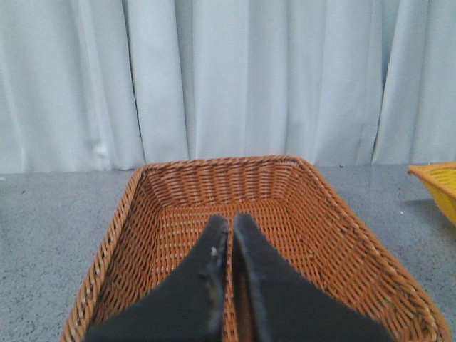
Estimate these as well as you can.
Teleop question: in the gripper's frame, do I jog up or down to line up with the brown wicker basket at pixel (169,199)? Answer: down
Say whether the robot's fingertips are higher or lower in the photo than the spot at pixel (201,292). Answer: higher
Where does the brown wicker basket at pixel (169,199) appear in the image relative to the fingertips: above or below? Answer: above
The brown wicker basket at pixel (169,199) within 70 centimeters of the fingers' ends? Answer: yes
